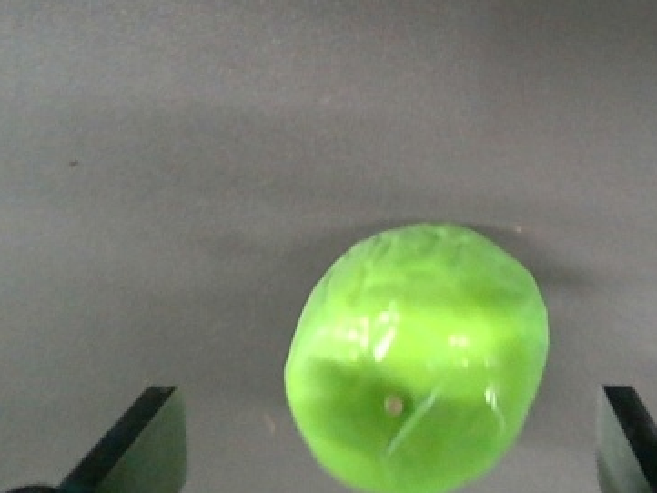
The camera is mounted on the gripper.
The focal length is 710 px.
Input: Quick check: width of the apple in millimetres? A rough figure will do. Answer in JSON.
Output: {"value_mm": 66}
